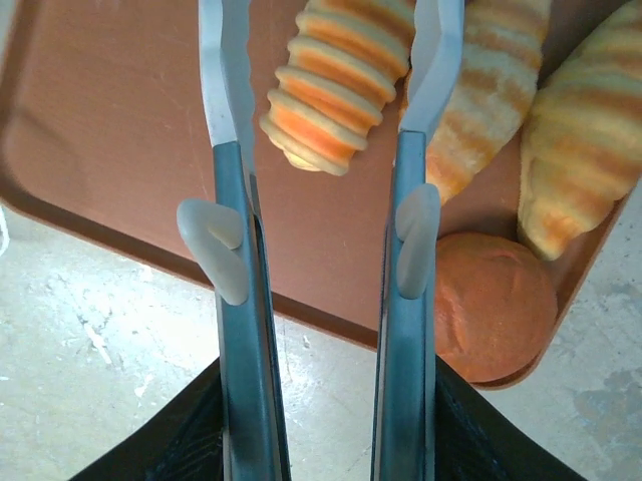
- Sorting detections by x ascending, would the round bun come after or before an object sitting exactly at the image centre?
- after
- Which direction, right or left from the camera's perspective, does the round bun travel if someone pushes it directly toward the ridged croissant?
- left
- In standard image coordinates, where y grows downward, which of the ridged croissant or the round bun has the smaller y value?
- the ridged croissant
